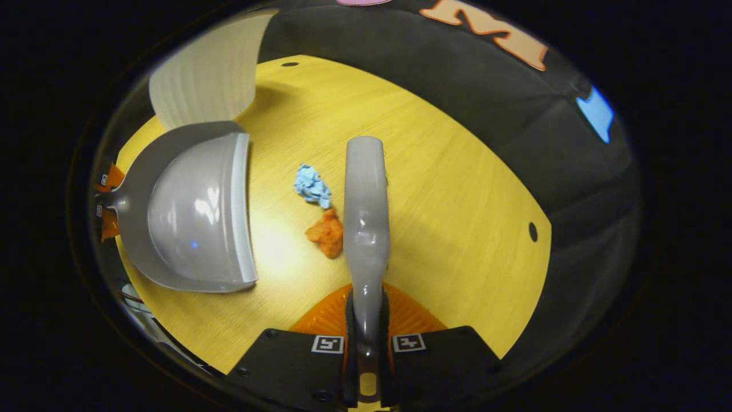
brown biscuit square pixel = not in this picture
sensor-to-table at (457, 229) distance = 0.19 m
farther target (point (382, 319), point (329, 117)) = point (329, 117)
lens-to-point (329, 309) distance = 0.10 m
